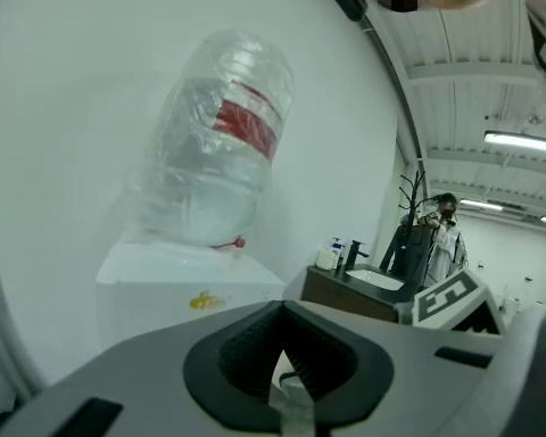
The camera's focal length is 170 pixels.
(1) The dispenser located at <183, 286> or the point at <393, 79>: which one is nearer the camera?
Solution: the dispenser located at <183, 286>
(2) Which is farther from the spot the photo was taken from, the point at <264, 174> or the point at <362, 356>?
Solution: the point at <264, 174>
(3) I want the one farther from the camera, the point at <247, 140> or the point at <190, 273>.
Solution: the point at <247, 140>
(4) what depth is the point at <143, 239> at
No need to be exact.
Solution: about 26 centimeters
